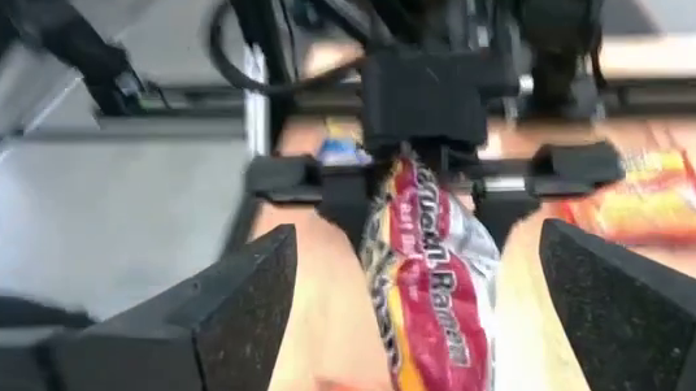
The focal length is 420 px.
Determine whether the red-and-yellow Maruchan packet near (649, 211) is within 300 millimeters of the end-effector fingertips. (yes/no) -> No
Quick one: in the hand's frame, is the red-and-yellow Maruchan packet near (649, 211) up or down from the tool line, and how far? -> 115 millimeters down
